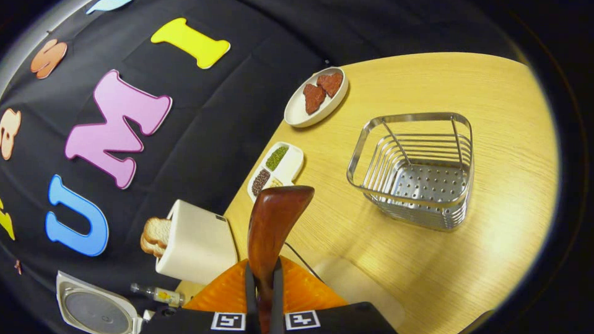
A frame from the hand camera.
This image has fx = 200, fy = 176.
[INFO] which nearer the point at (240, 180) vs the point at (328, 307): the point at (328, 307)
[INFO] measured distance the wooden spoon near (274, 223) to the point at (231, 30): 30.0 inches
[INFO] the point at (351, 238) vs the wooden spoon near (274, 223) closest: the wooden spoon near (274, 223)
